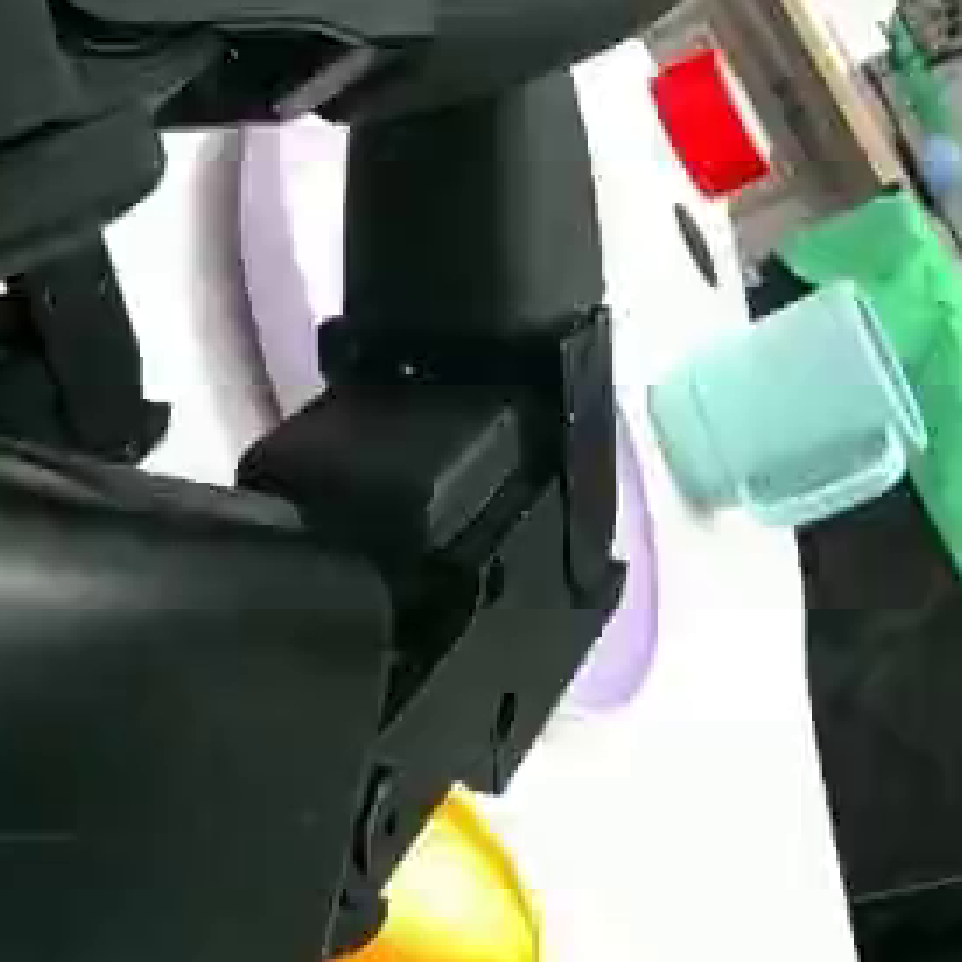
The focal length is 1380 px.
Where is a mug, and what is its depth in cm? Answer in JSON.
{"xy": [792, 421], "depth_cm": 55.0}
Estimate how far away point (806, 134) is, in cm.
212.9
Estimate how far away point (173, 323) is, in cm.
29.2
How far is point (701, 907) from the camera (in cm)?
40.6
